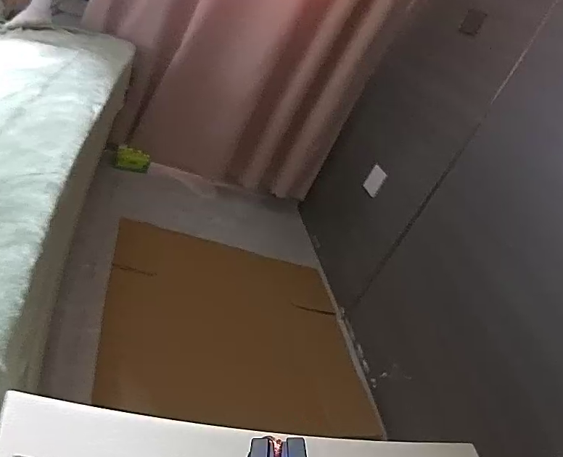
Input: Could you work out the distance between point (367, 366) and point (88, 387)?
(A) 73.3 centimeters
(B) 9.4 centimeters
(C) 18.6 centimeters
(D) 36.9 centimeters
Output: (A) 73.3 centimeters
Input: camera to point (88, 387) longer than camera to point (367, 366)?
(A) Yes
(B) No
Output: (B) No
Input: Please compute the straight-line distance between point (412, 45) and point (555, 124).
(A) 73.6 centimeters
(B) 35.6 centimeters
(C) 51.2 centimeters
(D) 106.0 centimeters
Output: (A) 73.6 centimeters
Input: How far is point (114, 385) away from point (84, 326)?
(A) 23.4 centimeters
(B) 16.5 centimeters
(C) 11.6 centimeters
(D) 8.2 centimeters
Output: (B) 16.5 centimeters
Input: What's nearer the camera in this picture, point (412, 45) or point (555, 124)?
(A) point (555, 124)
(B) point (412, 45)
Output: (A) point (555, 124)
Input: Estimate how far from the lens point (529, 126) is.
(A) 41.4 centimeters
(B) 89.8 centimeters
Output: (B) 89.8 centimeters
Input: Can you tell how far point (84, 326) is from the camera?
(A) 320.0 centimeters
(B) 46.1 centimeters
(C) 167.7 centimeters
(D) 87.9 centimeters
Output: (D) 87.9 centimeters
Input: Distance of point (114, 385) from the lens?
(A) 645.3 centimeters
(B) 320.5 centimeters
(C) 159.1 centimeters
(D) 79.0 centimeters
Output: (D) 79.0 centimeters
